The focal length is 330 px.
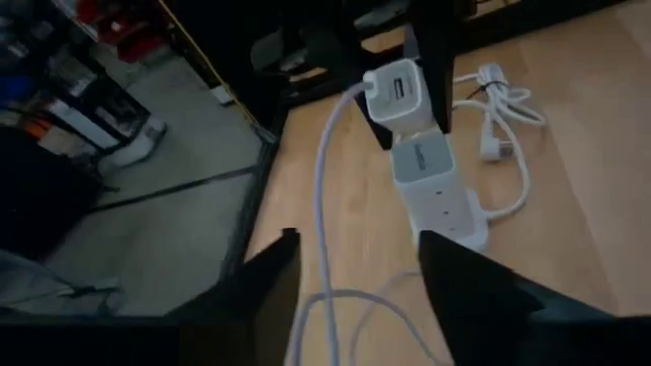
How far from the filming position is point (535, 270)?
1.174 feet

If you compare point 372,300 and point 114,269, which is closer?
point 372,300

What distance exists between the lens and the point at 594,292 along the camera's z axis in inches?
12.74

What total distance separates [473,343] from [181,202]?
8.448 ft

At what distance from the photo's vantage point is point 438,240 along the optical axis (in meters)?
0.10

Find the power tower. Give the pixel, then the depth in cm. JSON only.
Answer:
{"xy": [432, 183], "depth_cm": 31.3}

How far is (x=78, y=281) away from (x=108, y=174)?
4.355ft

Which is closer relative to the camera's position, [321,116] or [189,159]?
[321,116]

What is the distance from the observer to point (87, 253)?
2566 mm

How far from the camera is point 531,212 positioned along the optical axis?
0.40m

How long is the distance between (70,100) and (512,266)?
334.1 cm

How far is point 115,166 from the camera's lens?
132.01 inches

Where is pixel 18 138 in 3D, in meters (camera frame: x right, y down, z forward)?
(-2.452, -0.377, 2.585)

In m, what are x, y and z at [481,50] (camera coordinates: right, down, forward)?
(0.286, -0.253, 0.607)

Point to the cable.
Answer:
(319,203)

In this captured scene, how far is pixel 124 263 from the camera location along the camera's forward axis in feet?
7.39

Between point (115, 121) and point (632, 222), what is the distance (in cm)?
361.8

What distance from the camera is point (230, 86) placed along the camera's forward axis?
5.158ft

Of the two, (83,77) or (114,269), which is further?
(83,77)
